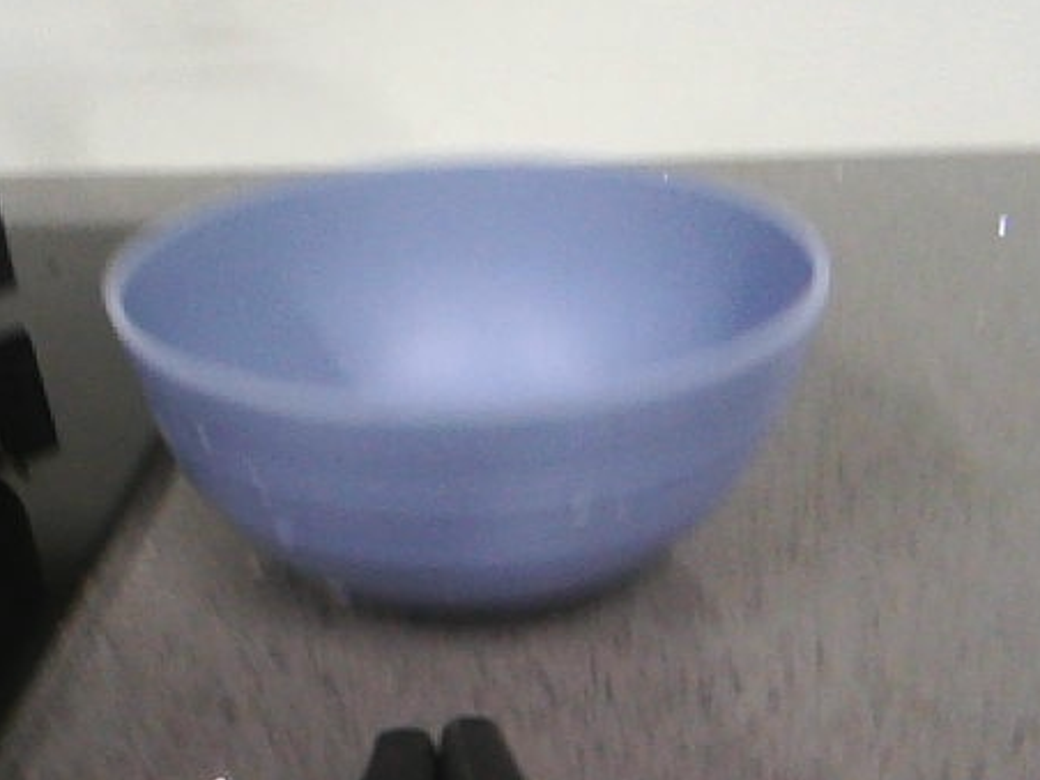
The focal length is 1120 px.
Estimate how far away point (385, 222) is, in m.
0.305
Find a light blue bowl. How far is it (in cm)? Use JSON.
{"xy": [479, 327], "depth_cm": 31.6}
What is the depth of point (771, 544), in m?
0.270
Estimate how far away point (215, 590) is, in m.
0.263
